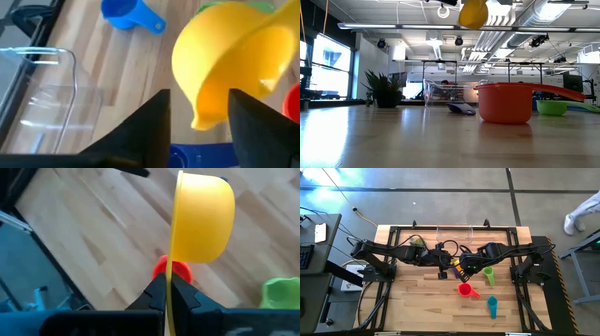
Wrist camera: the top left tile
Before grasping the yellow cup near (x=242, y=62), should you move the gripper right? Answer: yep
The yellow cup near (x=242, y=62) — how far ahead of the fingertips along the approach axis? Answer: roughly 5.3 centimeters
